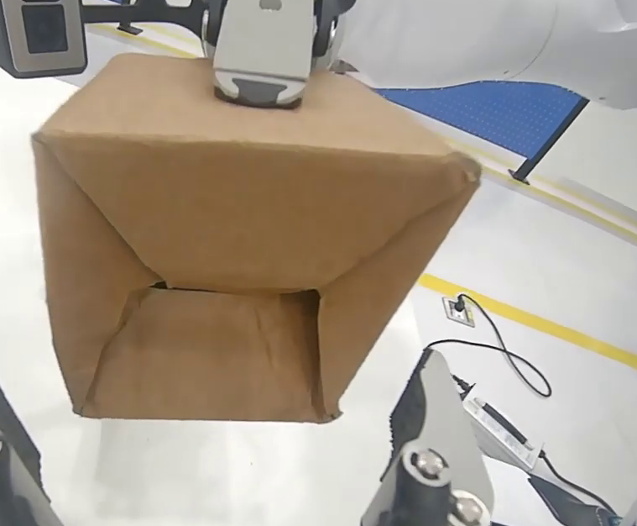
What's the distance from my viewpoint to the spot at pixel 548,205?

about 3112 millimetres

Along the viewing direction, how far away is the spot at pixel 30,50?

about 147 millimetres

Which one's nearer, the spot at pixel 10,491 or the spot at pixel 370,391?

the spot at pixel 10,491

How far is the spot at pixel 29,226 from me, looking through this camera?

about 315 millimetres

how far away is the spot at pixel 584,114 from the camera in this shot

about 3187 millimetres

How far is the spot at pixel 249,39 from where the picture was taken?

about 93 millimetres

